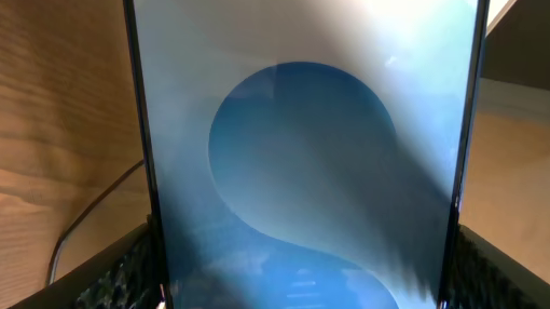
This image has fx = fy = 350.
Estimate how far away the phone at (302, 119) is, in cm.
8.1
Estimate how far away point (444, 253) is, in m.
0.09
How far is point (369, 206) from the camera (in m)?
0.09
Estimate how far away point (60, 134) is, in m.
0.27
